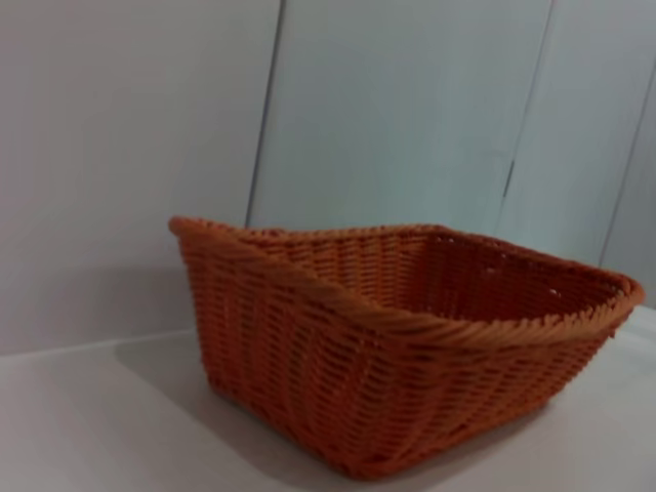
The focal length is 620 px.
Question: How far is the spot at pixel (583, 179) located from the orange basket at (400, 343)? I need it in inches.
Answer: 26.7 in

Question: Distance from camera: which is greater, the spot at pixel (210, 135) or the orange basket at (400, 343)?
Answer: the spot at pixel (210, 135)

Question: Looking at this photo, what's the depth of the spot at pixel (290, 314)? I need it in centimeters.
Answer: 34.5 cm

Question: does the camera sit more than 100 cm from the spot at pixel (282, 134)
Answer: no

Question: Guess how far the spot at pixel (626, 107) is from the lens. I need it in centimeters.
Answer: 90.1 cm

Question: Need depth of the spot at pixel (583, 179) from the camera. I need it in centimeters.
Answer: 87.9 cm

